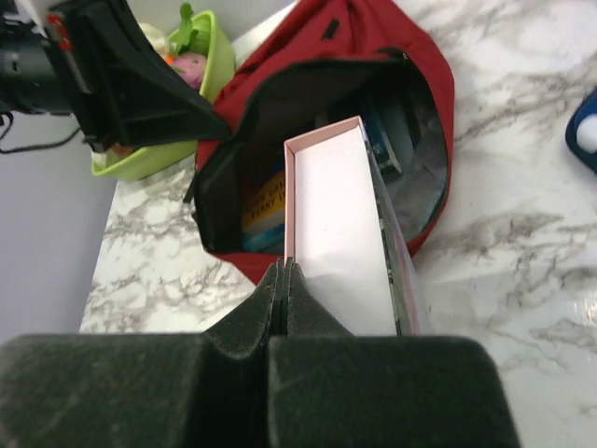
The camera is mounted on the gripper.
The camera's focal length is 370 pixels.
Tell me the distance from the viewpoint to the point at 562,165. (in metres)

0.317

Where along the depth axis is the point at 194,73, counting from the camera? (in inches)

23.6

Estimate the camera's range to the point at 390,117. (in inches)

16.4

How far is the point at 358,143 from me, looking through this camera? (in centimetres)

18.0

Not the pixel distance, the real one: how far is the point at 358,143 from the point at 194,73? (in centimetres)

51.1

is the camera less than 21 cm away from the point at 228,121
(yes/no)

No

